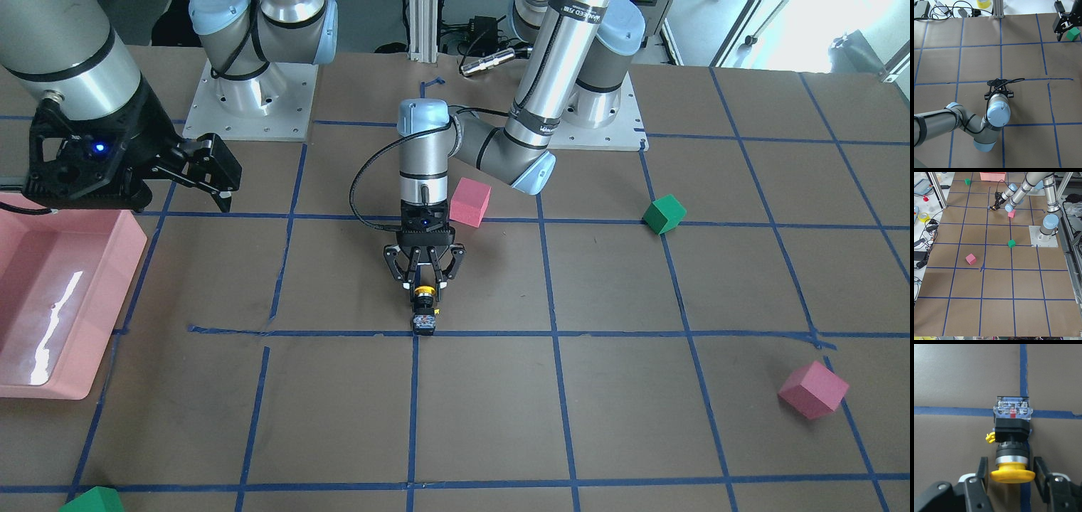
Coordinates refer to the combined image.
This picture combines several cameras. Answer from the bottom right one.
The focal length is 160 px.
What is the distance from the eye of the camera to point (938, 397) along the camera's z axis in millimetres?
192

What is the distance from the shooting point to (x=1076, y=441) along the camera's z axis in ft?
0.560

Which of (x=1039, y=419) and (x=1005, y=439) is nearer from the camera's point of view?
(x=1005, y=439)

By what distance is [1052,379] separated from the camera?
20.1 centimetres

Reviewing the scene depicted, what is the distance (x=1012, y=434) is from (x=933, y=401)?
0.344 feet

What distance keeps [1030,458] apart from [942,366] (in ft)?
0.514

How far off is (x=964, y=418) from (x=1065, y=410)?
11.4 cm

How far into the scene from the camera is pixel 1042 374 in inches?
8.04

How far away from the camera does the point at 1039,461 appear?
5.67 inches

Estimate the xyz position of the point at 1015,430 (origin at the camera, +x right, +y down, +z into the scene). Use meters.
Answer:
(0.015, 0.002, 0.144)

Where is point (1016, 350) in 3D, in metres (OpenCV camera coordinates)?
(0.025, -0.104, 0.219)

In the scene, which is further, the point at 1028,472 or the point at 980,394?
the point at 980,394

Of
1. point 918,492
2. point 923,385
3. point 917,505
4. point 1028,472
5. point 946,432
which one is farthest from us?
point 923,385

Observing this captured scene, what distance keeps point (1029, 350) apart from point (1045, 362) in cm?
2.9

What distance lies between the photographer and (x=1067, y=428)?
0.176m

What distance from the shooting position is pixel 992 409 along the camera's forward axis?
186mm

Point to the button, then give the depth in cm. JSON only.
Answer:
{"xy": [1012, 431], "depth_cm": 14.3}

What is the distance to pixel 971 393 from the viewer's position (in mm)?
194
